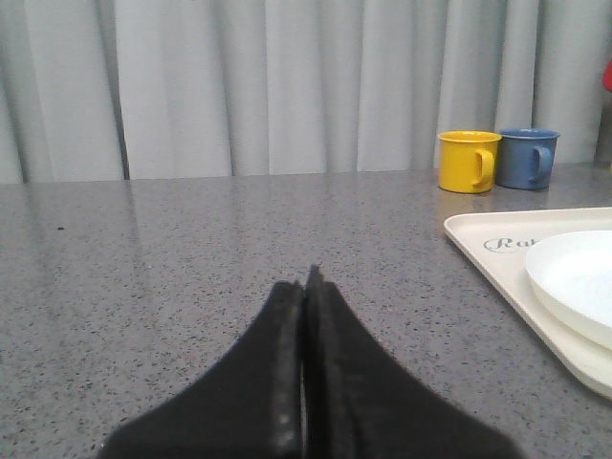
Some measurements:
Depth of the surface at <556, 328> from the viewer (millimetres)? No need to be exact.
approximately 294 millimeters
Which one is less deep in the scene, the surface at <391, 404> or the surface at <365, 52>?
the surface at <391, 404>
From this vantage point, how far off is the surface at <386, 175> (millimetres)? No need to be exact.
approximately 703 millimeters
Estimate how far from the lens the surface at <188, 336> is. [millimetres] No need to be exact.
approximately 305 millimeters
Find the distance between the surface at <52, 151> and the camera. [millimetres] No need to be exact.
approximately 691 millimeters
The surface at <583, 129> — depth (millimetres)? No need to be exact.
approximately 725 millimeters
